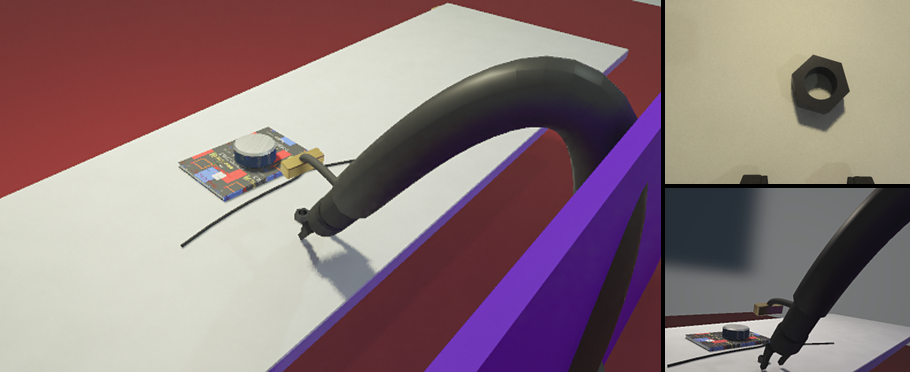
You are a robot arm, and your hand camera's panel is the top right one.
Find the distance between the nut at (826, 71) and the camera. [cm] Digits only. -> 11.7
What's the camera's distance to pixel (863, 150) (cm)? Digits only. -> 11.9
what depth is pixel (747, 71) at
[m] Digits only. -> 0.126
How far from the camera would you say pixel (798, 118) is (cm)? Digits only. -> 12.2
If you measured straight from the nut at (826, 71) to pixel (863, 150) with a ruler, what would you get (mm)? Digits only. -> 46
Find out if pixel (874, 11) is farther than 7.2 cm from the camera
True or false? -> true
